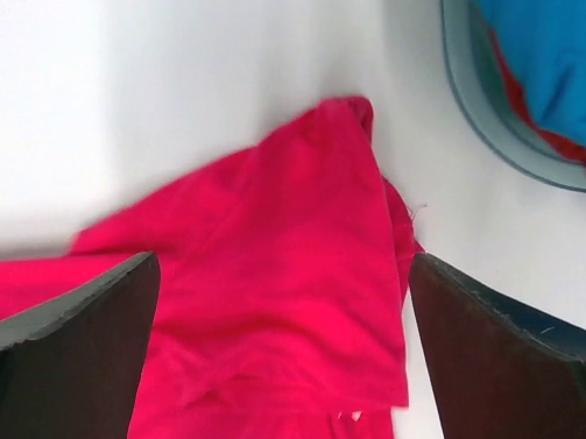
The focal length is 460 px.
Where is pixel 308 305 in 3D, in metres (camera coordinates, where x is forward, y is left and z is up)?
(0.298, -0.010, -0.057)

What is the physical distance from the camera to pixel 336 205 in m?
0.291

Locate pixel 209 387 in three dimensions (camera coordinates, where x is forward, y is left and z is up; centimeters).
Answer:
(30.8, 5.8, -11.6)

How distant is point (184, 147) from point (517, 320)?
0.250 meters

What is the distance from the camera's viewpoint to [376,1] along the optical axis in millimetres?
289

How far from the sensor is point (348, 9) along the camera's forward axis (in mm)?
291

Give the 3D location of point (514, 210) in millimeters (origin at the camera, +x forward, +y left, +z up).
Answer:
(285, -137, 6)

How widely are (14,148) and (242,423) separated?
0.247 m

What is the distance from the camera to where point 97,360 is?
3.92 inches

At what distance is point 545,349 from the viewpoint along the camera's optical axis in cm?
7.4

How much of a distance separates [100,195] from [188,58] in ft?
0.350

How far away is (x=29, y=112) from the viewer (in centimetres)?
30.6

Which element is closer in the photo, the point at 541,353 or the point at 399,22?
the point at 541,353

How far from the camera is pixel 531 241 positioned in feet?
0.932

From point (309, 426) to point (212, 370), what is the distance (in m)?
0.077

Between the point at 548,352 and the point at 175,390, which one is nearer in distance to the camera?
the point at 548,352

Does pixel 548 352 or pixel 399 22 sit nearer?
pixel 548 352

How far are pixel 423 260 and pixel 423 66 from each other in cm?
19.2

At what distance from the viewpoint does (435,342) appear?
0.123 meters

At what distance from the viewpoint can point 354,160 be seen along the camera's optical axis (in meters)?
0.288

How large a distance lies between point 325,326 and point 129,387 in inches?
7.60
